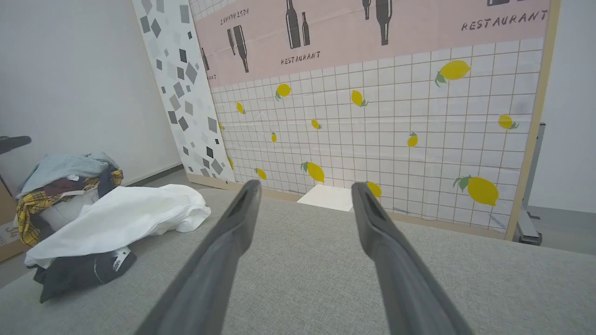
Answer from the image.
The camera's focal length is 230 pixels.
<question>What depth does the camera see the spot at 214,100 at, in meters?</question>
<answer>1.23 meters</answer>
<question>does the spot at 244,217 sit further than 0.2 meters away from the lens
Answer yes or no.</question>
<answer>no</answer>
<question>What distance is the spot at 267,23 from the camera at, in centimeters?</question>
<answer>89 centimeters</answer>
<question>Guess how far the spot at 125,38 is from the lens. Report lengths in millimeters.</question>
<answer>1655 millimeters</answer>
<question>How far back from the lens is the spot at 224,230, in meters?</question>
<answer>0.08 meters</answer>
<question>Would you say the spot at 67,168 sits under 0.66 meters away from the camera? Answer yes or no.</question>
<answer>no</answer>
